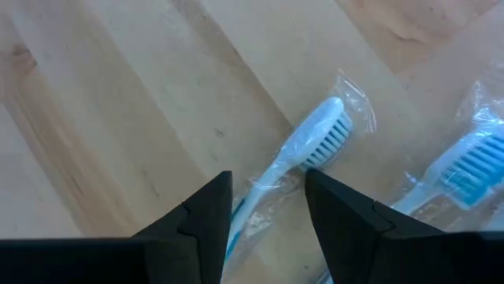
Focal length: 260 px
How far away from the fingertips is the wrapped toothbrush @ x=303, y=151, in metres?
0.022 m
